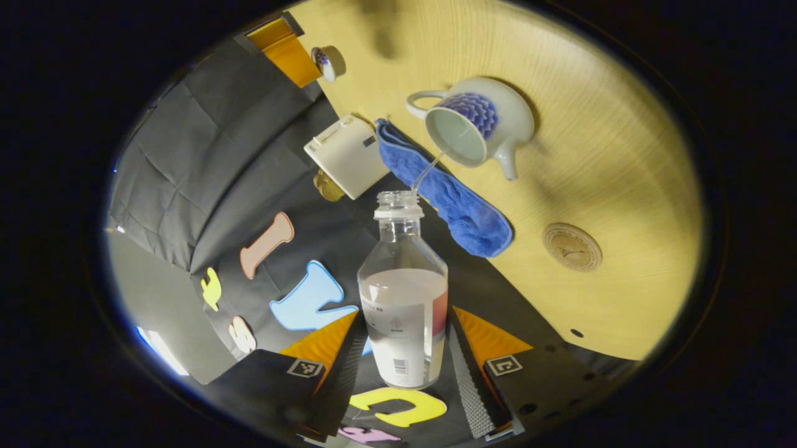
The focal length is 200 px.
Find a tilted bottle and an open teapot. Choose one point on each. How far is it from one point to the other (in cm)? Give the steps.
Tilted bottle: pixel (403, 311), depth ~ 9.9 cm
Open teapot: pixel (476, 124), depth ~ 10.4 cm
Difference in the image plane ~ 13.5 cm
Depth difference = 10.4 - 9.9 = 0.5 cm
Total distance = sqrt(difference in the image plane**2 + depth difference**2) = sqrt(13.5**2 + 0.5**2) = 13.5 cm
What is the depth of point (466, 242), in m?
0.422
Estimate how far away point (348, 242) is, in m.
0.599
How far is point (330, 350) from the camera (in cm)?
8.0
